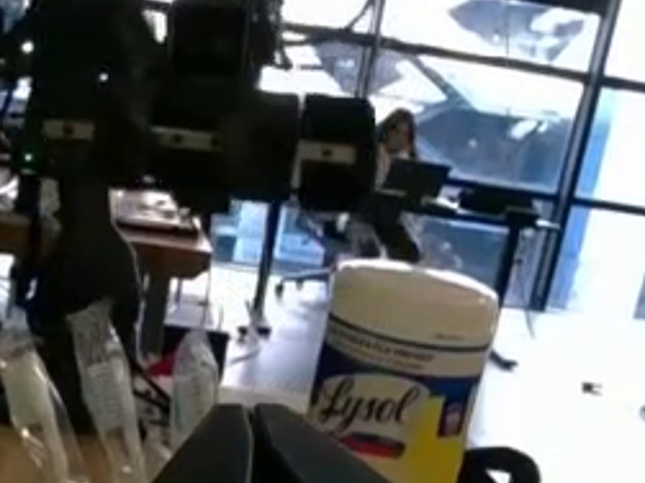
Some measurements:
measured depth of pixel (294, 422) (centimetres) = 10
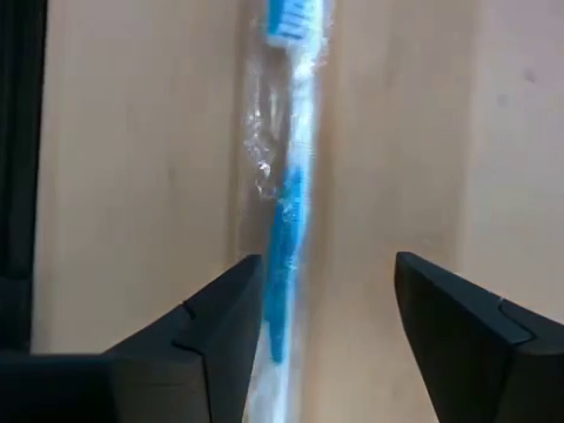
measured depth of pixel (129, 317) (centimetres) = 13
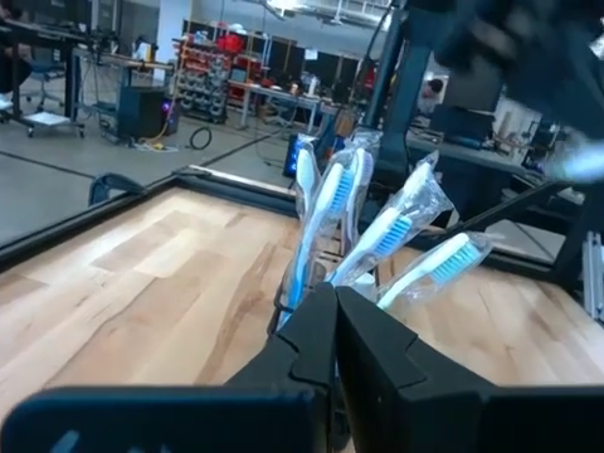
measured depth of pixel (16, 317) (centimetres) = 33
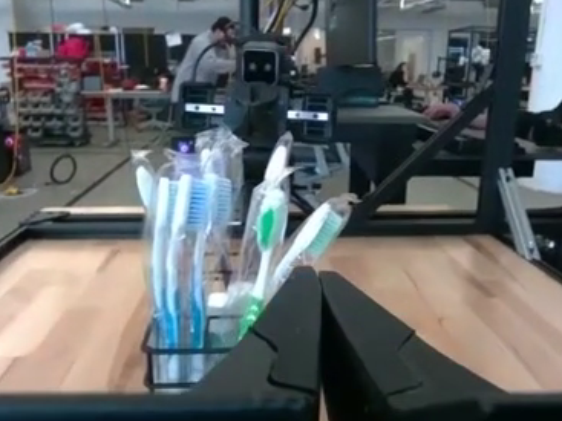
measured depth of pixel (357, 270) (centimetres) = 63
